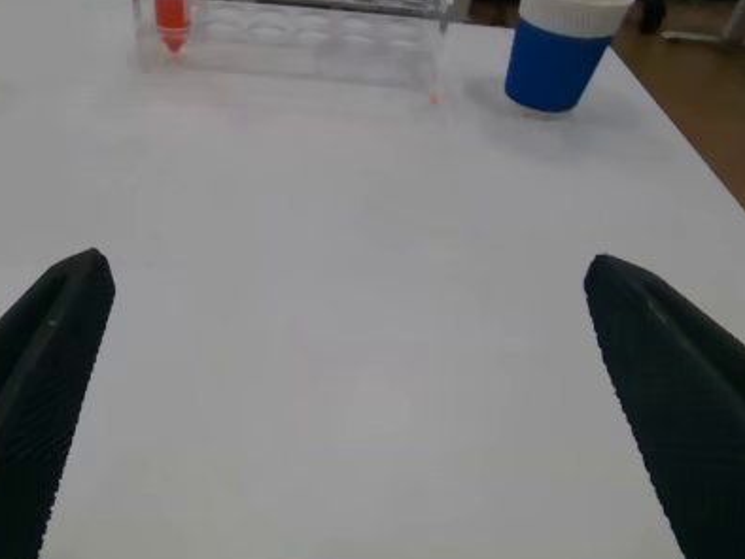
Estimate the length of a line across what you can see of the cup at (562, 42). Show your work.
True size ≈ 6.3 cm
Opposite edges: (516, 34), (603, 49)
Size in the image = √((603 − 516)² + (49 − 34)²) = 88 px
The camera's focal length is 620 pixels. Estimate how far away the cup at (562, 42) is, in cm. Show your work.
Distance from the camera = focal length × true size / size in the image = 620 × 6.3 / 88 = 44.4 cm
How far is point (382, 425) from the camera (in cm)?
26.6
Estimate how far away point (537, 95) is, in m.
0.47
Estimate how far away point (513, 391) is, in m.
0.28
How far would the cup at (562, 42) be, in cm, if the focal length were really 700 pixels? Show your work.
Distance from the camera = focal length × true size / size in the image = 700 × 6.3 / 88 = 50.1 cm
